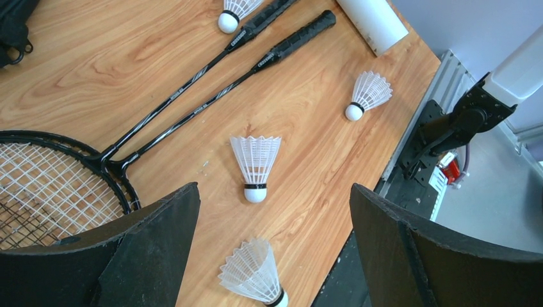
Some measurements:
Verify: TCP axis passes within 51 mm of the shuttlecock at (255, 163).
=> No
